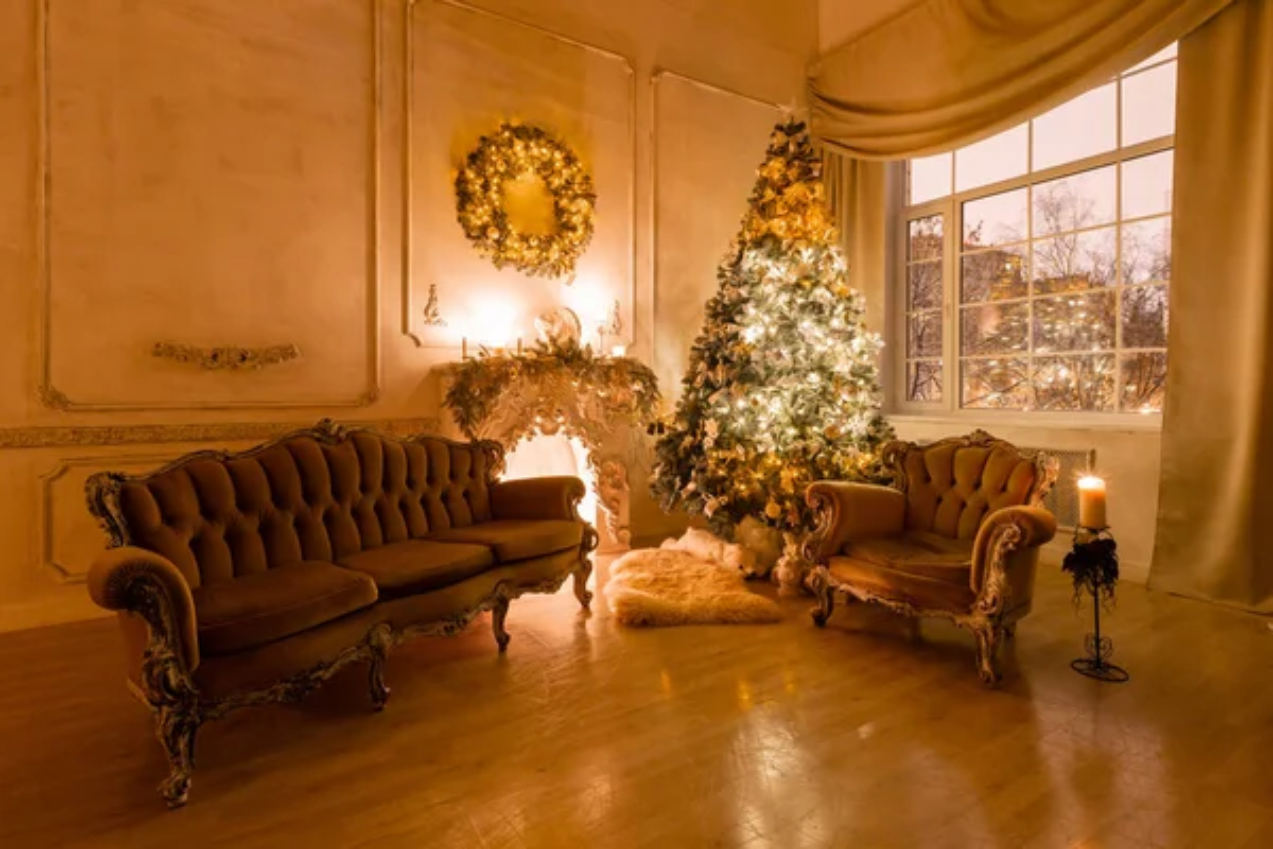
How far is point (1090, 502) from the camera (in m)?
3.033
